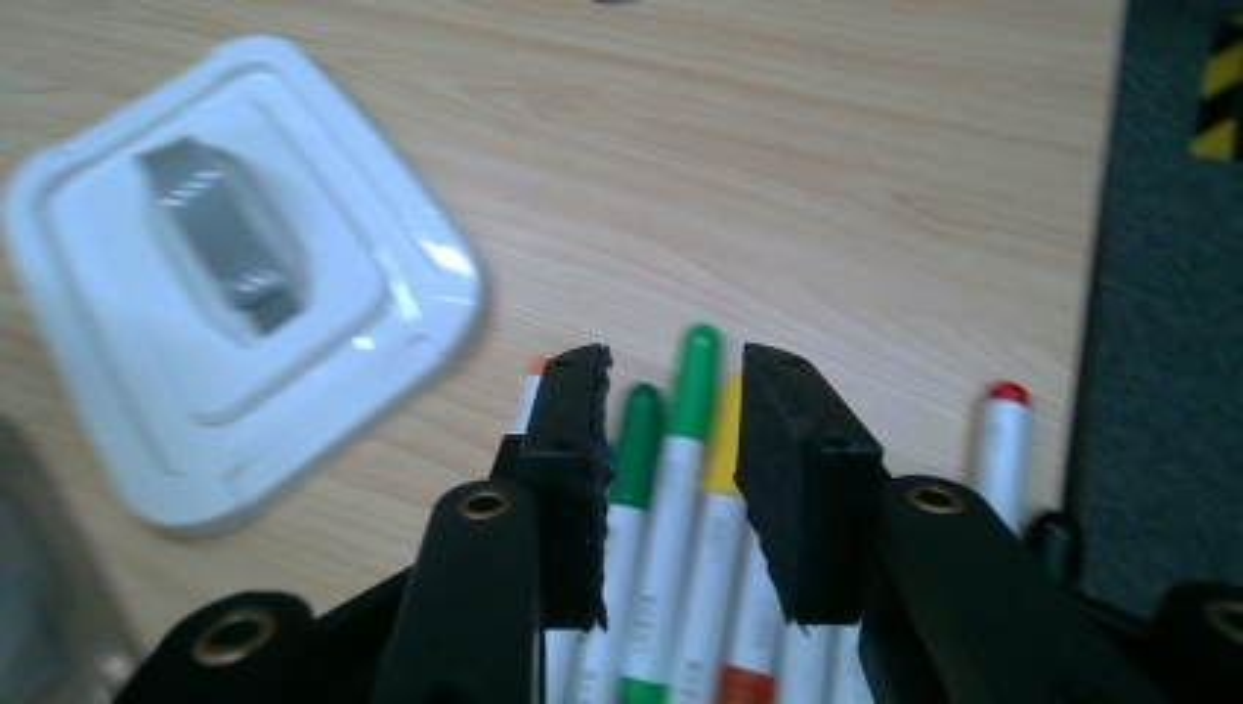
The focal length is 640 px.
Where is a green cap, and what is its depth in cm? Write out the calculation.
Pixel: (640, 420)
Opposite edges: (627, 506), (649, 385)
Apparent span = sqrt((649 - 627)^2 + (506 - 385)^2) = 123 px
True span: about 4.5 cm
Depth = focal length * true span / apparent span = 640 * 4.5 / 123 = 23.4 cm
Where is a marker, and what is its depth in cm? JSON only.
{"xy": [658, 588], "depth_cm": 21.1}
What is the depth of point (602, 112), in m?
0.313
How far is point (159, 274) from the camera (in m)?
0.289
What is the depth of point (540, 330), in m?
0.268
